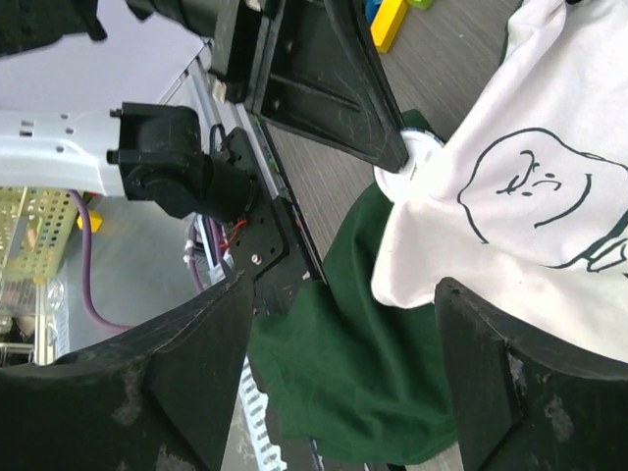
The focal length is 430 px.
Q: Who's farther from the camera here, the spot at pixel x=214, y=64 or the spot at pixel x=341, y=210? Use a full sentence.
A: Between the spot at pixel x=214, y=64 and the spot at pixel x=341, y=210, the one lying at greater depth is the spot at pixel x=341, y=210.
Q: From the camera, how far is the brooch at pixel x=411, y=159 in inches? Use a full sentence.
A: From the viewpoint of this photo, the brooch at pixel x=411, y=159 is 8.4 inches away.
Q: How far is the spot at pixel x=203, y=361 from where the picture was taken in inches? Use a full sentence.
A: From the viewpoint of this photo, the spot at pixel x=203, y=361 is 4.1 inches away.
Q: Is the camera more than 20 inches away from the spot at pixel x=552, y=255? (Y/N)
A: N.
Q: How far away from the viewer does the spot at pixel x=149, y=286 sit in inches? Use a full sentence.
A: The range from the camera to the spot at pixel x=149, y=286 is 23.2 inches.
